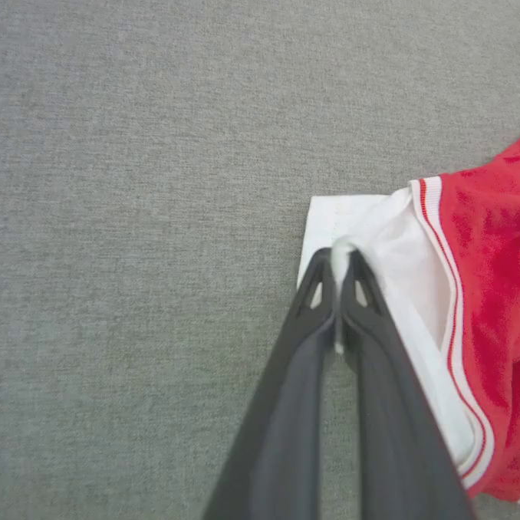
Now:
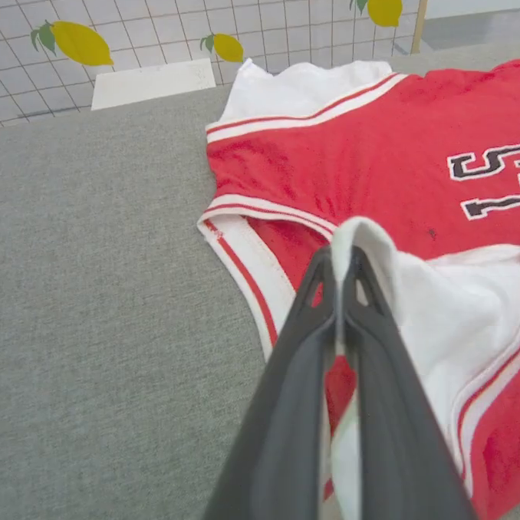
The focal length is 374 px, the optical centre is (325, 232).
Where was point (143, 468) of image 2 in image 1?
[56, 64]
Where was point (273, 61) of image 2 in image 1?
out of view
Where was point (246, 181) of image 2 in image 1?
out of view
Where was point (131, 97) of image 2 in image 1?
out of view
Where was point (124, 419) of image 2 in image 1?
[52, 33]
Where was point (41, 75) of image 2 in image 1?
out of view
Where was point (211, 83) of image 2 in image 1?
out of view
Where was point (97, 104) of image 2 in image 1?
out of view
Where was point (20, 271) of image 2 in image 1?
out of view
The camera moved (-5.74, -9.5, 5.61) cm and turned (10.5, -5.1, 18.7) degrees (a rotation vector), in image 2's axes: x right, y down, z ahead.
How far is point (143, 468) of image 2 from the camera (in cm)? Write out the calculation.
Match in image 1: (56, 64)
Lens distortion: too large to triangulate
Estimated depth ~ 14.0 cm
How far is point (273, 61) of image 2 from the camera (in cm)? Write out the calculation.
Match in image 1: out of view, so can't triangulate
Estimated depth ~ 79.9 cm
